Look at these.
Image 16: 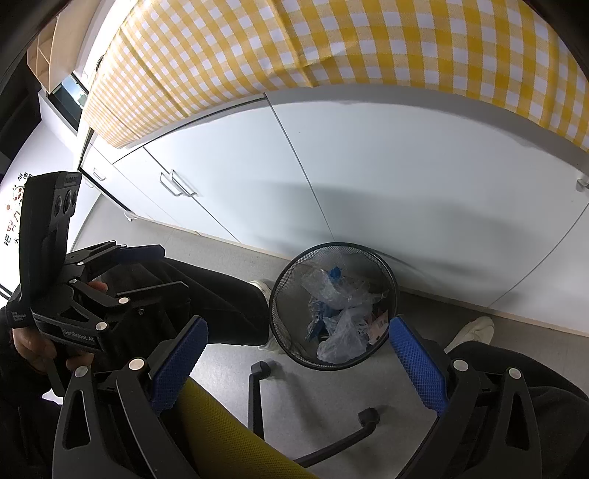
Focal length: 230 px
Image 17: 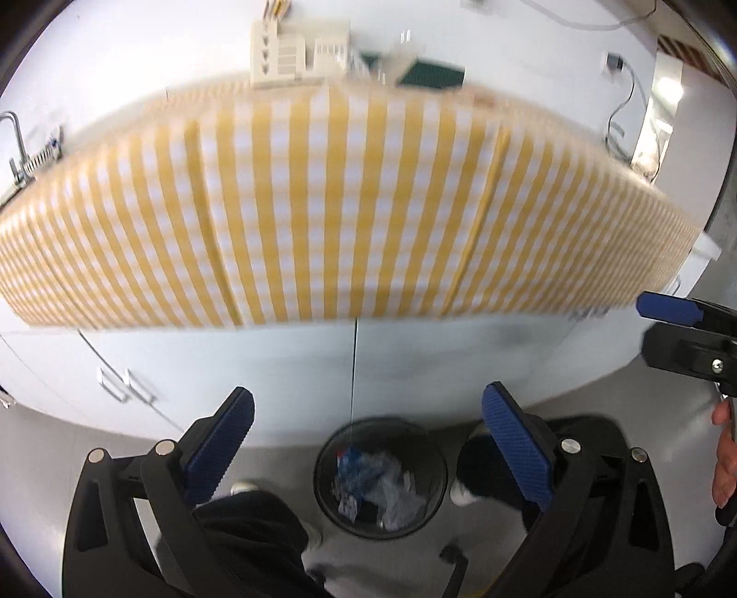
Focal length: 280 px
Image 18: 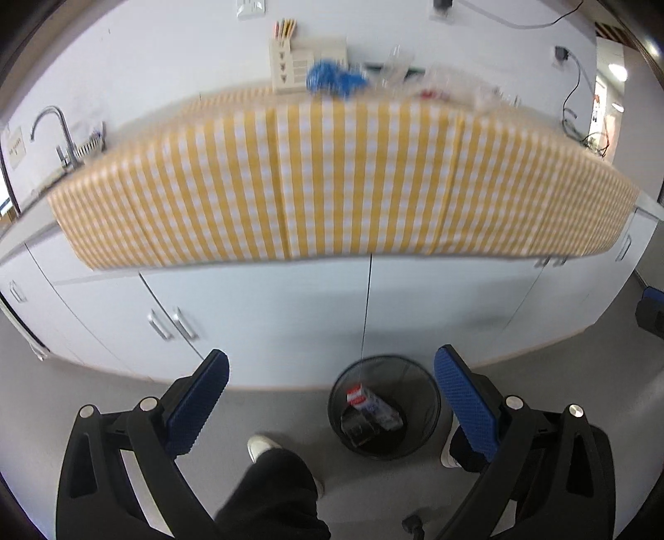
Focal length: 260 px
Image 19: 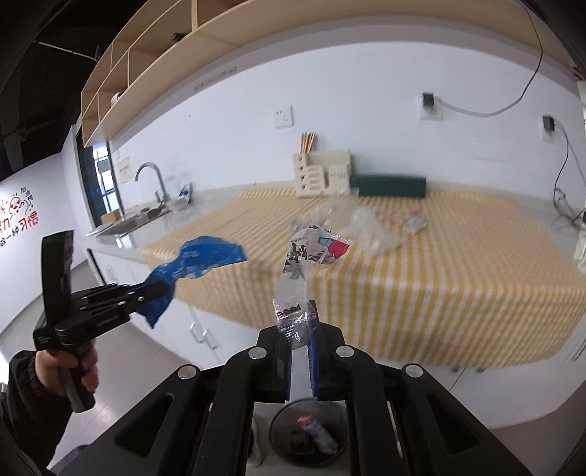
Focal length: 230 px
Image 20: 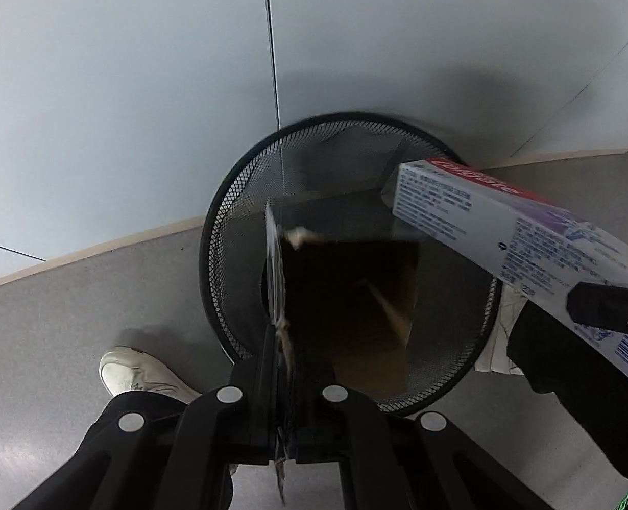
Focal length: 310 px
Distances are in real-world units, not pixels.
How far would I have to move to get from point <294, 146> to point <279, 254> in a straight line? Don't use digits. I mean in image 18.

six inches

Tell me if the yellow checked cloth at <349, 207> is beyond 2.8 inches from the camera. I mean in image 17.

yes

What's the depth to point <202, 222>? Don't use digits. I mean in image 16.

thirty inches

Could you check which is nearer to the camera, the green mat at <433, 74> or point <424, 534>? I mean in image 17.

the green mat at <433, 74>

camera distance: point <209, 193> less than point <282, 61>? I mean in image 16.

no

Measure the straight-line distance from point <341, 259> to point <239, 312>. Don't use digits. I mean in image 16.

ten inches

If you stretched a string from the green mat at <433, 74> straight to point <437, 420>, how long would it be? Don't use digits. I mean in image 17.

thirty-three inches

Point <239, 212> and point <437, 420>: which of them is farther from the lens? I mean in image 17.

point <437, 420>

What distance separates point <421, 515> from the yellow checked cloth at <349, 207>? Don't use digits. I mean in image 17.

twenty-one inches

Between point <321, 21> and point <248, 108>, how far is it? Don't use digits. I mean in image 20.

three inches

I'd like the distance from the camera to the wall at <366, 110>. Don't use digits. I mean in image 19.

twenty-seven inches

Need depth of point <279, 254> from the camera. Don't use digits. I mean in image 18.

thirteen inches

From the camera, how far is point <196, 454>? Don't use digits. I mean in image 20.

two inches

